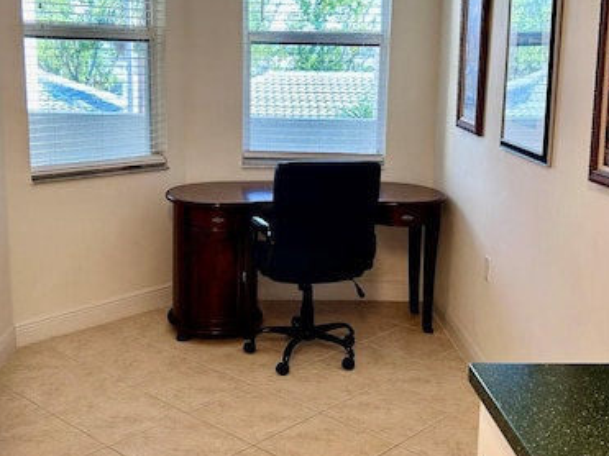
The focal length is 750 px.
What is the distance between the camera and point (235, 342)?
3801 millimetres

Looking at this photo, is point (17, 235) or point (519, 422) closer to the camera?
point (519, 422)

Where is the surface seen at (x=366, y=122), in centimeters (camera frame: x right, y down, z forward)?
(36, -61, 432)

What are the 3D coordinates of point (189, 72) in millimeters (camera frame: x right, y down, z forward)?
(-647, -874, 4157)

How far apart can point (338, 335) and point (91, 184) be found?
1.51m

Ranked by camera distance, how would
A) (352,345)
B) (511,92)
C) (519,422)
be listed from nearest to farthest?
(519,422) < (511,92) < (352,345)

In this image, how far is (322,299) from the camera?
450 centimetres

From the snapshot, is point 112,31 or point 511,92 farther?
point 112,31

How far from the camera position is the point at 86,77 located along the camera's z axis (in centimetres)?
380

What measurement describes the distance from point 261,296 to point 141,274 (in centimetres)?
73

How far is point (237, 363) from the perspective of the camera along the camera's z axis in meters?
3.55

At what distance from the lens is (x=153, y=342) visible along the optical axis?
12.5ft

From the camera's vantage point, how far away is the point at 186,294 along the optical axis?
3755mm

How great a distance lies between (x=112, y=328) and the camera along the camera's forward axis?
13.0 feet

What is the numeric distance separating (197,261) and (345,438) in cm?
126

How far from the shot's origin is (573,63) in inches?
95.1

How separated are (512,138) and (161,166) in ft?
6.58

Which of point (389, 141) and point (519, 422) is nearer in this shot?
point (519, 422)

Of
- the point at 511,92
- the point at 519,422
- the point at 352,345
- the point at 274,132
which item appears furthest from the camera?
the point at 274,132

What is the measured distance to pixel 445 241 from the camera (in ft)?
13.4

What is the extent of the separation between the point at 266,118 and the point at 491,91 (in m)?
1.44

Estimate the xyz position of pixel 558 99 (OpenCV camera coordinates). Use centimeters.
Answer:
(86, -44, 252)

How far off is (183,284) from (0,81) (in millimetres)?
1301
